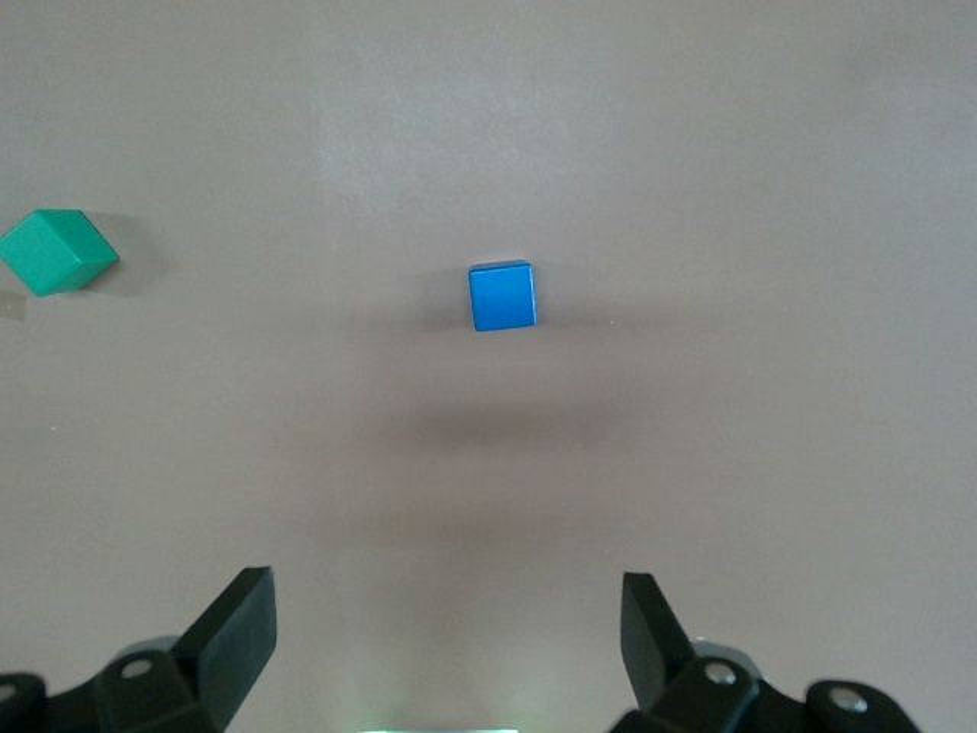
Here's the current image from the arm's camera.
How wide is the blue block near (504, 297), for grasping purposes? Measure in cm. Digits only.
5.0
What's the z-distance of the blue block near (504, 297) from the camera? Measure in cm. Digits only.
46.9
